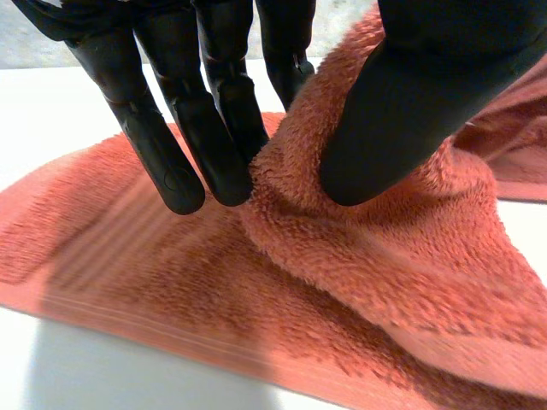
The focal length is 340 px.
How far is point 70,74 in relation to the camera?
479 millimetres

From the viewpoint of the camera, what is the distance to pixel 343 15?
719 millimetres

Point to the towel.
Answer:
(342,255)
